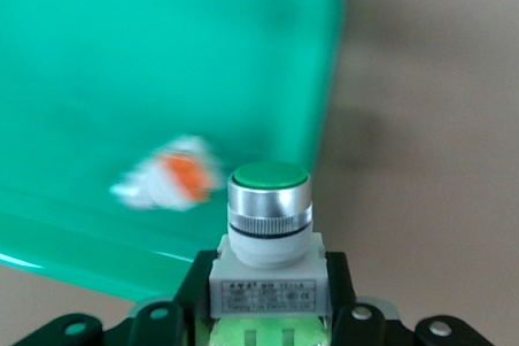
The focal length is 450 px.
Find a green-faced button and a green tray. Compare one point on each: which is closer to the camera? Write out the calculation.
Green-faced button: pixel (265, 175), depth ≈ 15.4 cm
Green tray: pixel (100, 29), depth ≈ 28.1 cm
Depths: 15.4 < 28.1
Closer: green-faced button
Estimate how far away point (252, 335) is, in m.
0.141
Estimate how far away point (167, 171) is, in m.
0.273
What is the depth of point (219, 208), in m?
0.313
